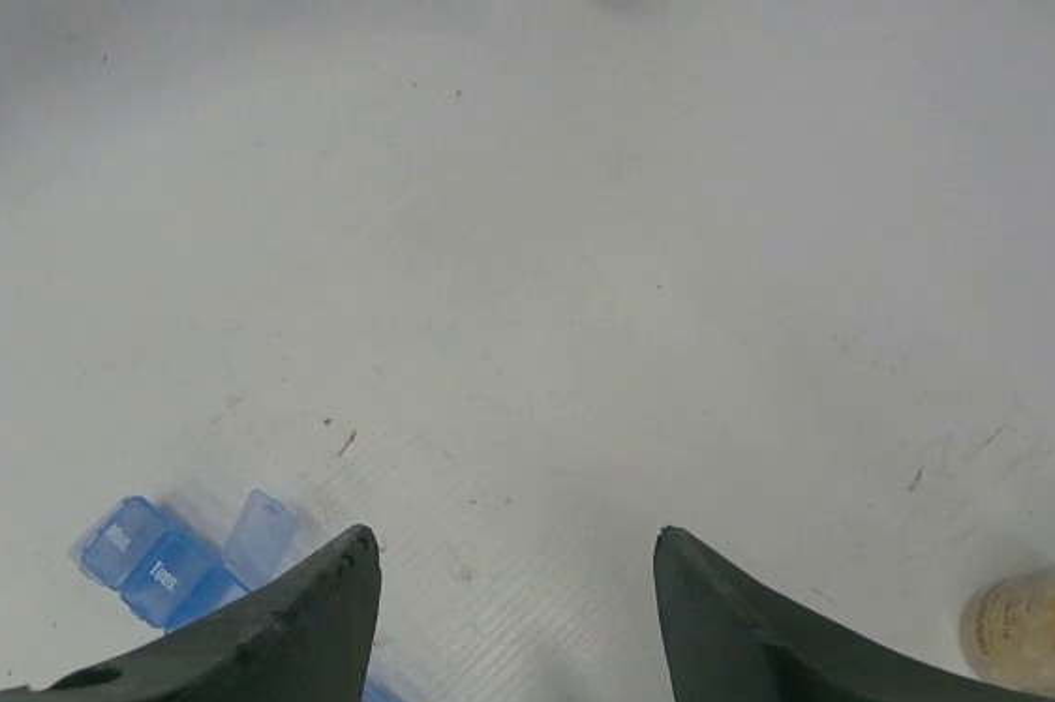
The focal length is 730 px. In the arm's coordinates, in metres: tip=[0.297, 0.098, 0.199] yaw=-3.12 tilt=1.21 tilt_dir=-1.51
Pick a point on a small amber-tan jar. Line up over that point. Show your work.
Small amber-tan jar: pixel (1048, 629)
Spot straight below the gripper: (568, 626)
Offset right in the picture ≈ 0.168 m
Offset up in the picture ≈ -0.009 m
Picture right, in the arm's axes = (cos(yaw), sin(yaw)) = (cos(-3.12), sin(-3.12)) = (-1.000, -0.022)
Picture up, in the arm's axes = (-sin(yaw), cos(yaw)) = (0.022, -1.000)
Move = offset right × picture right + offset up × picture up = 0.168 × (-1.000, -0.022) + (-0.009) × (0.022, -1.000) = (-0.168, 0.005) m
Goal = tip + move = (0.297, 0.098) + (-0.168, 0.005) = (0.129, 0.103) m
Distance to move = √((-0.168)² + 0.005²) = 0.168 m
Lined up to begin with (within 0.02 m)? 0.168 ≥ 0.02, so no
